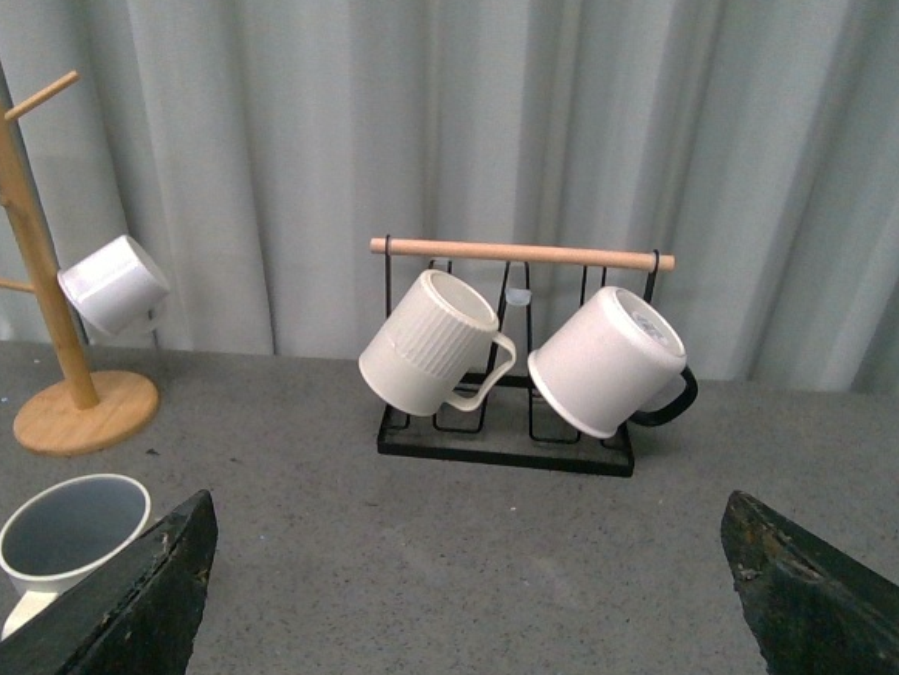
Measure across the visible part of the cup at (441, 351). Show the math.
Real size ≈ 11.4 cm
Opposite edges: (399, 408), (483, 297)
Size in the image = √((483 − 399)² + (408 − 297)²) = 139 px
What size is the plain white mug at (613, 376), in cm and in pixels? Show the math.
Real size ≈ 11.2 cm
Opposite edges: (567, 420), (669, 324)
Size in the image = √((669 − 567)² + (420 − 324)²) = 140 px
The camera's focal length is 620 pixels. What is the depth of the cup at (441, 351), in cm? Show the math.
Depth = focal length × real size / size in the image = 620 × 11.4 / 139 = 50.8 cm
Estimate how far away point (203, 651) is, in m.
0.39
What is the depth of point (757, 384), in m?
0.67
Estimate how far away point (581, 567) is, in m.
0.45
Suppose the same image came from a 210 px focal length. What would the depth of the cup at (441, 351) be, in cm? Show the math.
Depth = focal length × real size / size in the image = 210 × 11.4 / 139 = 17.2 cm
